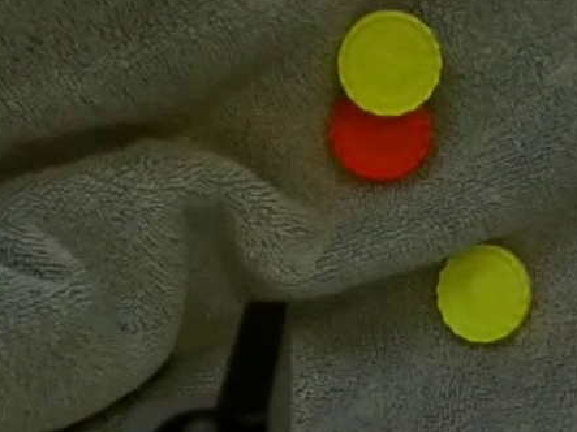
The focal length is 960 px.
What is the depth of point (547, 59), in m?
0.290
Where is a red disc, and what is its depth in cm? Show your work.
Position in the image: (379, 146)
Opposite edges: (328, 139), (430, 147)
Apparent span = sqrt((430 - 328)**2 + (147 - 139)**2) = 102 px
Real span ~ 3.2 cm
Depth = focal length * real span / apparent span = 960 * 3.2 / 102 = 30.1 cm
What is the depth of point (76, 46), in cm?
26.6
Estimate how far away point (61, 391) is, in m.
0.271
